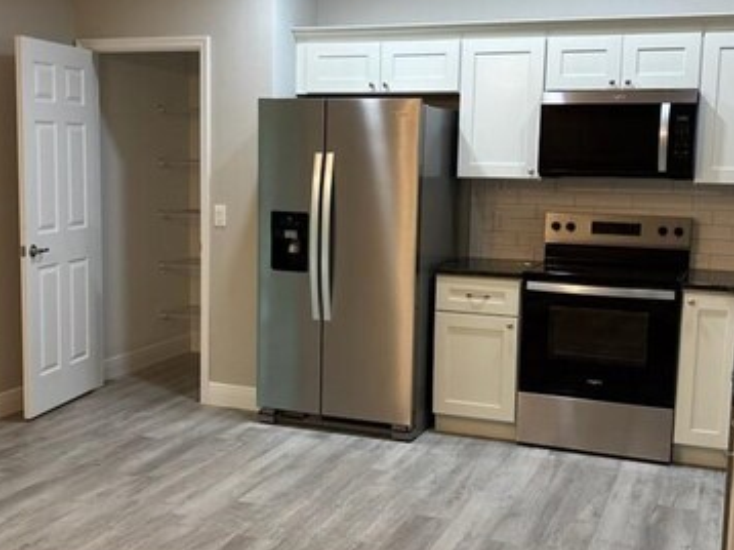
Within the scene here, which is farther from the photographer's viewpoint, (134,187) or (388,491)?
(134,187)

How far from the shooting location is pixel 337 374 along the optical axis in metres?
4.74

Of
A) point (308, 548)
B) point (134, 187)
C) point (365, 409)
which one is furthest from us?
point (134, 187)

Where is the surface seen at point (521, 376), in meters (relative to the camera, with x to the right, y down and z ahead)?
(0.79, 0.52, 4.61)

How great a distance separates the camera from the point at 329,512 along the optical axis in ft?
12.2

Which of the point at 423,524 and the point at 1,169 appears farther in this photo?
the point at 1,169

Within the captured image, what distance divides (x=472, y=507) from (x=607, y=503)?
60 cm

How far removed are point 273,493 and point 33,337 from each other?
1.75 m

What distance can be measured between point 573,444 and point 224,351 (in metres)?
2.04

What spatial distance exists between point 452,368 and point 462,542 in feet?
4.70

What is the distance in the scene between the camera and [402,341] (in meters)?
4.61

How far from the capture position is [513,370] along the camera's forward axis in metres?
4.64

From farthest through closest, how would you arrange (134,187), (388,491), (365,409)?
(134,187) → (365,409) → (388,491)

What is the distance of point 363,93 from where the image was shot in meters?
5.06

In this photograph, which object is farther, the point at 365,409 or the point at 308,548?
the point at 365,409

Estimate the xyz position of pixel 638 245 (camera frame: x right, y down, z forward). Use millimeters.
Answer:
(1459, -160, 4836)

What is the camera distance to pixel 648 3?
4.80m

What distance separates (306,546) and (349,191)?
1889 mm

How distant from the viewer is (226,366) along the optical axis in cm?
523

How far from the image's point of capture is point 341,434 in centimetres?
479

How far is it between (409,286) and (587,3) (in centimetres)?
186

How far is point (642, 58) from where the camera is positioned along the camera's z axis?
4.50 meters

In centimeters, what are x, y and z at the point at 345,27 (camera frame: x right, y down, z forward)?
(-12, -138, 498)
